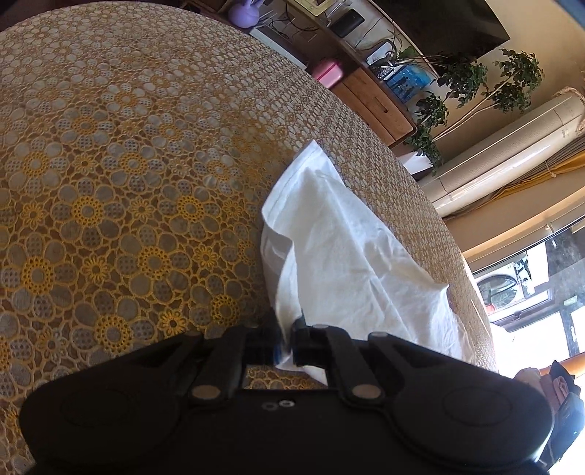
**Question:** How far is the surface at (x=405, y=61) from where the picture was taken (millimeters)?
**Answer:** 1169 mm

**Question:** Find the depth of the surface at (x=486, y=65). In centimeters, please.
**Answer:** 107.2 cm

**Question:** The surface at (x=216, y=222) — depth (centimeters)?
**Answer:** 16.4 cm

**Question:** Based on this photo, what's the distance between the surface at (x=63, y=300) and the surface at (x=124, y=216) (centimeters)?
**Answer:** 5.5 cm

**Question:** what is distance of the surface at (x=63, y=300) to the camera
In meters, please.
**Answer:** 0.087 m

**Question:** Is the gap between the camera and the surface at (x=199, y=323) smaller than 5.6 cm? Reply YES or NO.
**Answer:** NO

